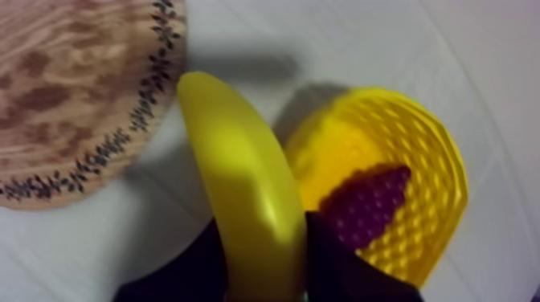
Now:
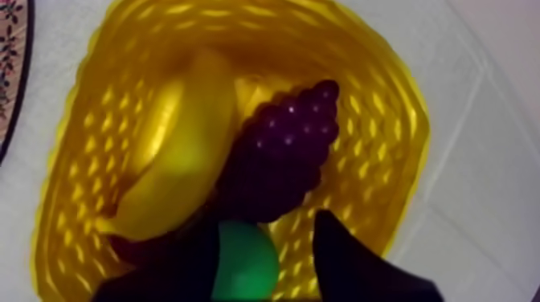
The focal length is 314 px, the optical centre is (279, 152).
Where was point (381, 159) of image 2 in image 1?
[430, 215]
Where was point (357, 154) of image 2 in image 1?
[413, 210]
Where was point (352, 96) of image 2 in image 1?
[418, 172]
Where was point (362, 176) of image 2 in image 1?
[415, 225]
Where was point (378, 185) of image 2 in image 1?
[426, 232]
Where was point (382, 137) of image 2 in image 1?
[433, 201]
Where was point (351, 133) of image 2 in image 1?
[411, 195]
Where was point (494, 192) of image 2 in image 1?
[488, 247]
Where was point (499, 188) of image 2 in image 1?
[492, 245]
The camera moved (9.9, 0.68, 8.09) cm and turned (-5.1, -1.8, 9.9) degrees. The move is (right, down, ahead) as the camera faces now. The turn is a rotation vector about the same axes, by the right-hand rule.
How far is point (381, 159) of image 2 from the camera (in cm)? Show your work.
Same point in image 1: (430, 215)
Lens distortion: too large to triangulate
Depth by eye ≈ 19.8 cm
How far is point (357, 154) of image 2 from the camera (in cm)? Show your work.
Same point in image 1: (413, 210)
Lens distortion: too large to triangulate
Depth by eye ≈ 21.5 cm
